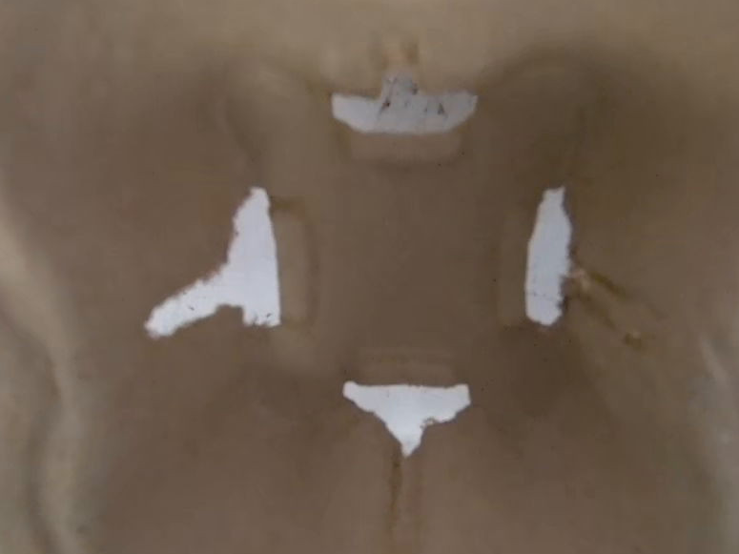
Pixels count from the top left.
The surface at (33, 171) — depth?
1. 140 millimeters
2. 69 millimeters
2. 69 millimeters
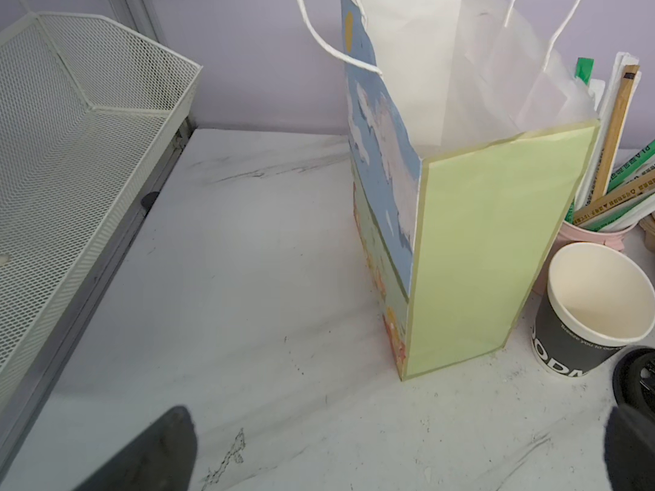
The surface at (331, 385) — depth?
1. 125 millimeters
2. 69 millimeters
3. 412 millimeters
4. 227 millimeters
3. 412 millimeters
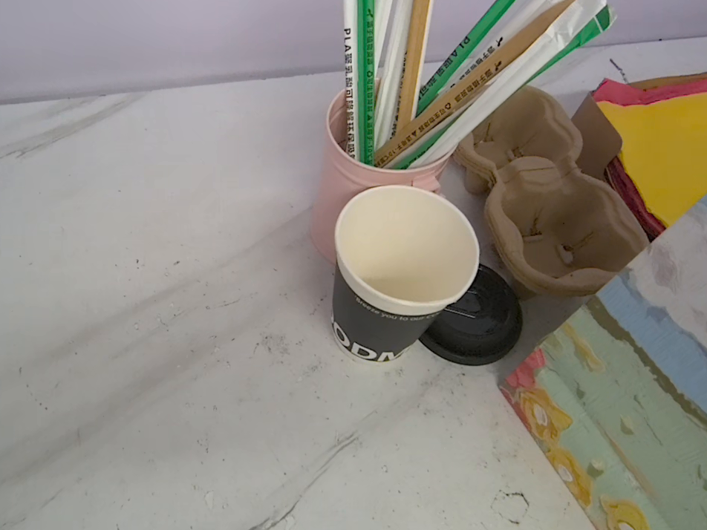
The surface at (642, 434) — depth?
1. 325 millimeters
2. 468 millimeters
1. 325 millimeters
